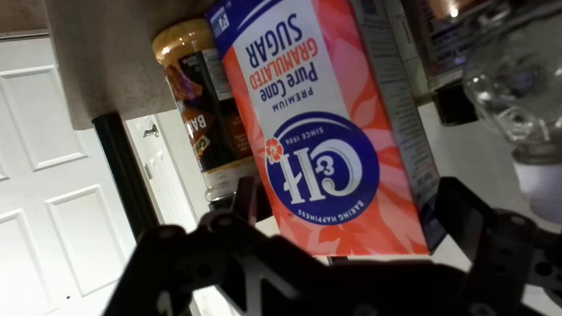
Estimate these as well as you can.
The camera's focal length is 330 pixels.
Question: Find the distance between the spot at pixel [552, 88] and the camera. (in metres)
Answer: Around 0.086m.

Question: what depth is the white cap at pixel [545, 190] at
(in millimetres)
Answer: Around 96mm.

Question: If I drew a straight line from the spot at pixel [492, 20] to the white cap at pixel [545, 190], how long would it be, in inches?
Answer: Around 2.0in.

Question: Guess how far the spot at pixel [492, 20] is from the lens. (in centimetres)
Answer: Around 9.3cm.

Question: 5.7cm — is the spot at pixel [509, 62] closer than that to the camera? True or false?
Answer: False.

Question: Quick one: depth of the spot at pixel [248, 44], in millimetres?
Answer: Around 184mm.

